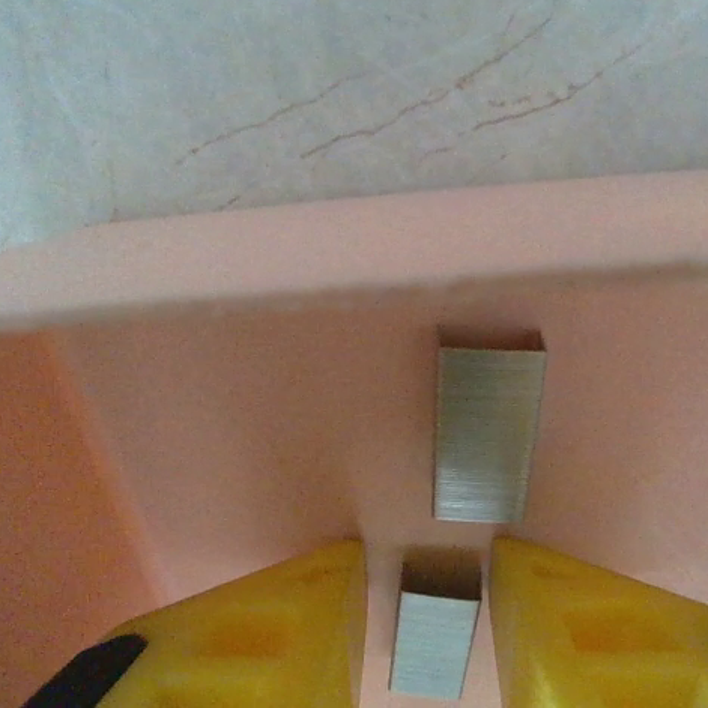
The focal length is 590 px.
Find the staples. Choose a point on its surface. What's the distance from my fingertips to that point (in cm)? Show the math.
Where the fingertips would meet: at (424, 572), depth ≈ 9.3 cm
Staples: at (436, 650), depth ≈ 9.6 cm
Forward = object depth − fingertip depth = 9.6 − 9.3 = 0.3 cm
Right of the fingertips ≈ 0.2 cm
Down from the fingertips ≈ 1.4 cm
Total distance = √(forward² + right² + down²) = √(0.3² + 0.2² + 1.4²) = 1.4 cm
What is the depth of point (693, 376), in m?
0.07
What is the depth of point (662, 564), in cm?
9.1
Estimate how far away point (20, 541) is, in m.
0.07
